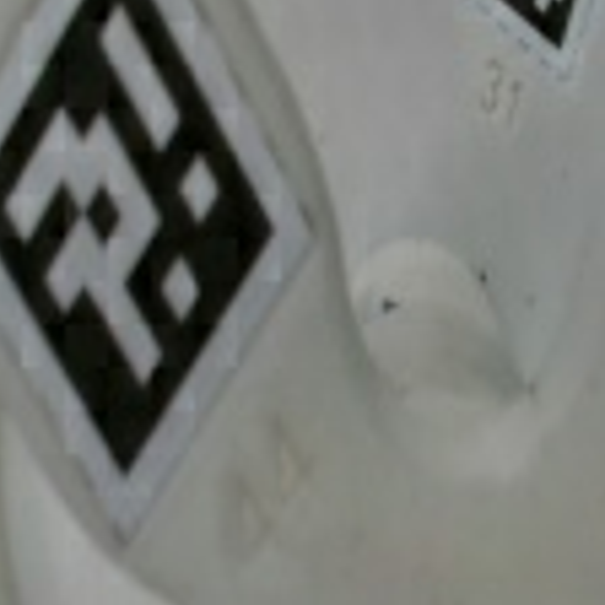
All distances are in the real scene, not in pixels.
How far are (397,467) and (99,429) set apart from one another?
0.029m

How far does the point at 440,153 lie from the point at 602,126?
36mm

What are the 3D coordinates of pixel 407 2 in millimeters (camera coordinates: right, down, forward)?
(23, -37, 186)

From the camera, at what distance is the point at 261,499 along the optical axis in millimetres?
82

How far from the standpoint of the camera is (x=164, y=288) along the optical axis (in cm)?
8.2

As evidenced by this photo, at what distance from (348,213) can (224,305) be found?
112 millimetres

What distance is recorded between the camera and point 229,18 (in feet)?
0.263

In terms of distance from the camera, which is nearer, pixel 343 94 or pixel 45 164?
pixel 45 164

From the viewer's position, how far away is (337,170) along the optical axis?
0.626ft

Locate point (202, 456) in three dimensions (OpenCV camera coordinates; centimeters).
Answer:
(-1.0, 0.8, 8.3)

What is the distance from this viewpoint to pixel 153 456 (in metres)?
0.083

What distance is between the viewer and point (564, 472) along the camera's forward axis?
79mm

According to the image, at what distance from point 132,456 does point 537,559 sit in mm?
39

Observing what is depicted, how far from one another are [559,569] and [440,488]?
0.040 feet

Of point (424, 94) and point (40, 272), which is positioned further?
point (424, 94)

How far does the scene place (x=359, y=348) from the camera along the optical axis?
0.085m

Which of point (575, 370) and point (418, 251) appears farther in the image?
point (418, 251)

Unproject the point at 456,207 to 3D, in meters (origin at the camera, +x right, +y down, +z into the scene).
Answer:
(0.034, -0.012, 0.189)

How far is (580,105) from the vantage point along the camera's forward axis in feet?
0.604

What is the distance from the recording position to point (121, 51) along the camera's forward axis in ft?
0.264

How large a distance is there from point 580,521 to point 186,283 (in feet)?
0.130
